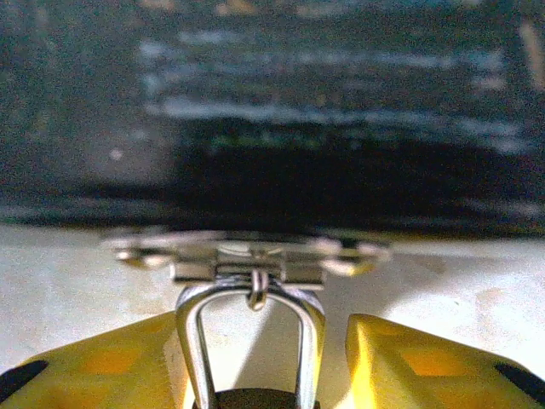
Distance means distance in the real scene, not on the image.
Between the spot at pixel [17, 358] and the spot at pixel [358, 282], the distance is 4in.
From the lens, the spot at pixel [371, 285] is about 4in away.
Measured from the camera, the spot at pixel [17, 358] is 4in away.
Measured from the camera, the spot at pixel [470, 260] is 4in away.
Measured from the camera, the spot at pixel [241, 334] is 4in away.
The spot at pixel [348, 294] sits 4in from the camera.
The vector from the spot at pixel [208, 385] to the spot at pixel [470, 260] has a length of 3in.
